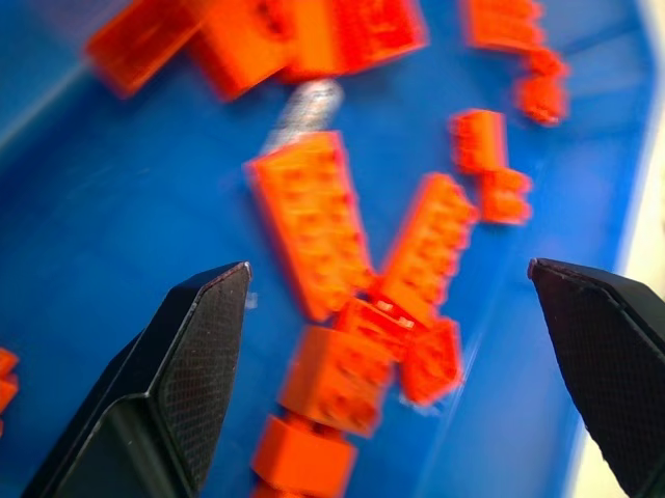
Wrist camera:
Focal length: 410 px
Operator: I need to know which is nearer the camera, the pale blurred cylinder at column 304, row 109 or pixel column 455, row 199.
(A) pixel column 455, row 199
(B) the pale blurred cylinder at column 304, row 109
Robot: B
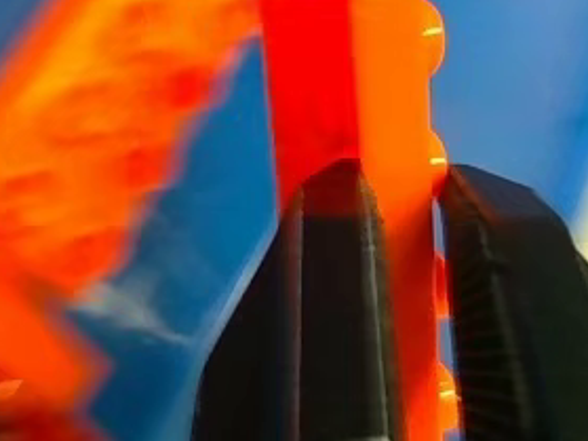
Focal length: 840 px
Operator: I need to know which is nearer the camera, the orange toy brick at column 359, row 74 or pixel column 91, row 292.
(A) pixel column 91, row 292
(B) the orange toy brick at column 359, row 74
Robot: B
